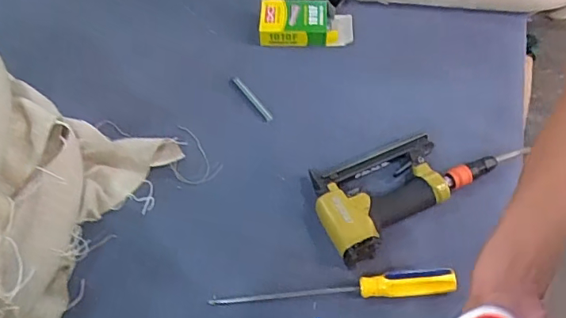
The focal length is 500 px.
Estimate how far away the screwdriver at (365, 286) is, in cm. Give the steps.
Opposite edges: (213, 299), (458, 286)
Actual span across the view ~ 29.6 cm
Apparent span = sqrt((458 - 213)**2 + (299 - 286)**2) = 245 px
Depth = focal length * actual span / apparent span = 500 * 29.6 / 245 = 60.4 cm
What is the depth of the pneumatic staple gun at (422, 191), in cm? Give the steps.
Opposite edges: (340, 257), (528, 148)
Actual span across the view ~ 29.2 cm
Apparent span = sqrt((528 - 340)**2 + (257 - 148)**2) = 217 px
Depth = focal length * actual span / apparent span = 500 * 29.2 / 217 = 67.3 cm
